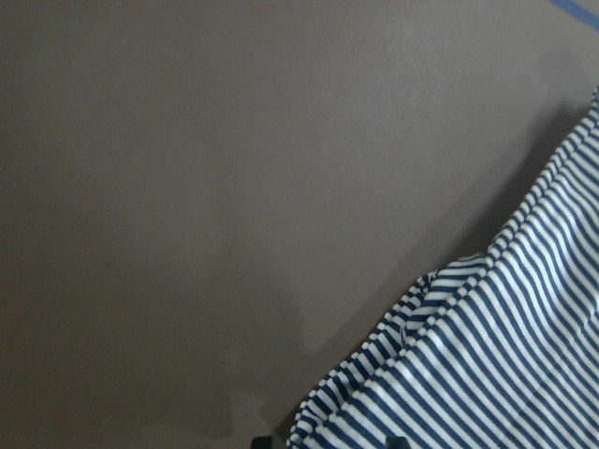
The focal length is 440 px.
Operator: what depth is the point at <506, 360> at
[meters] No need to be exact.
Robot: Roughly 0.20 m
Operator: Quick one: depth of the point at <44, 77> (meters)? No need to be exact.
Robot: Roughly 0.17 m
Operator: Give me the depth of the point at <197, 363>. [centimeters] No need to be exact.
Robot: Roughly 17 cm
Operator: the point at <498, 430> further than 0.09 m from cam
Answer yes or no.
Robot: Yes
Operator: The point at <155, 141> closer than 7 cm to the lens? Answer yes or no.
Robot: No
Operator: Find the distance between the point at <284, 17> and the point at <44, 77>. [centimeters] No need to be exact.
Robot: Roughly 11 cm
